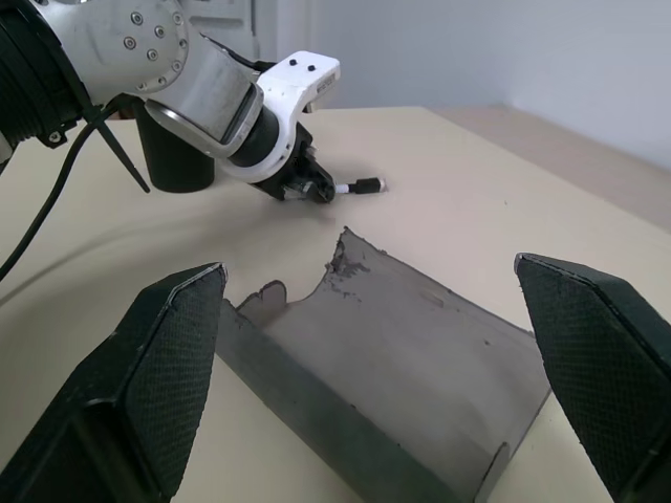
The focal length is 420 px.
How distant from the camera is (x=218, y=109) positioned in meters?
0.253

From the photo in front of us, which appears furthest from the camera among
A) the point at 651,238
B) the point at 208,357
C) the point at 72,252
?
the point at 651,238

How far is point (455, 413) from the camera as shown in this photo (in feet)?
0.690

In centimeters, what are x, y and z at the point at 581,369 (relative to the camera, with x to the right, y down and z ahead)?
(4.6, 2.2, 7.5)

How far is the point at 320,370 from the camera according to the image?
22.8 centimetres

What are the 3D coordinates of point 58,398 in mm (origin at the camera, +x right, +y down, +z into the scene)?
(-38, 21, 57)

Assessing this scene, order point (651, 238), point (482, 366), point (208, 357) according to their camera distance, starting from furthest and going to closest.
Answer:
point (651, 238) > point (482, 366) > point (208, 357)

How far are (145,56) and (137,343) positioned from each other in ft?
0.634

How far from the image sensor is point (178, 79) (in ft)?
0.751

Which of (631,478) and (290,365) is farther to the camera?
(290,365)

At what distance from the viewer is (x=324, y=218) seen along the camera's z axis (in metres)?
0.363

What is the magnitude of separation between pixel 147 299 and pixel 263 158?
0.778ft

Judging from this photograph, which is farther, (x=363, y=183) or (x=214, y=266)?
(x=363, y=183)

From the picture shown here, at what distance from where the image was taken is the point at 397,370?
0.231 metres

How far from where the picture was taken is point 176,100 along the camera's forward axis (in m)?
0.234

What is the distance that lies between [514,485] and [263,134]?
0.248 meters

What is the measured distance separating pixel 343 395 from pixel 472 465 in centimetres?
6.9

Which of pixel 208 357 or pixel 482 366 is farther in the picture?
pixel 482 366

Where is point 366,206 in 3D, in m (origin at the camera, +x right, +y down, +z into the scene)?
(0.034, -0.041, 0.387)

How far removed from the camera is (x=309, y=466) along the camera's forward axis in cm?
18.5

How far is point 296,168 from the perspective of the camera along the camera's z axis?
1.143ft

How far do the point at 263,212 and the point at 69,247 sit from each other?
0.151 metres

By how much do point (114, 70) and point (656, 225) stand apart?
1.601 feet
